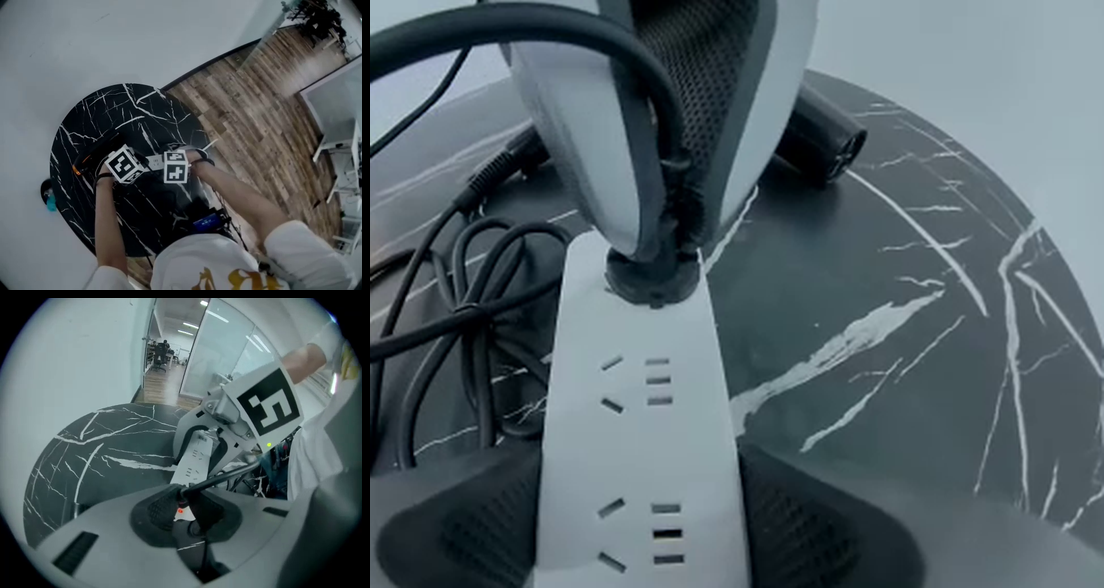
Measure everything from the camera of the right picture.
- The plug @ (x=655, y=268) vs the spot at pixel (x=856, y=250): is the first one farther from the camera? Return JSON.
- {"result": false}
- If I'm looking through this camera, how far away is the spot at pixel (x=687, y=538)? (in centimetres) Return JSON.
- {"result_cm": 6.8}
- Please tell me the depth of the spot at pixel (x=903, y=462) as seen from the camera. (in centimetres) Return JSON.
- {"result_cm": 11.6}
- How far back from the lens is the spot at pixel (x=543, y=410)? (in centimetres) Return JSON.
- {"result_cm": 10.0}
- quick q: the spot at pixel (x=786, y=132) farther from cam than the spot at pixel (x=532, y=103)? Return JSON.
- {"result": true}
- Give me the range from the camera to the spot at pixel (x=667, y=17). (in centimetres) Return JSON.
- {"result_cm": 8.2}
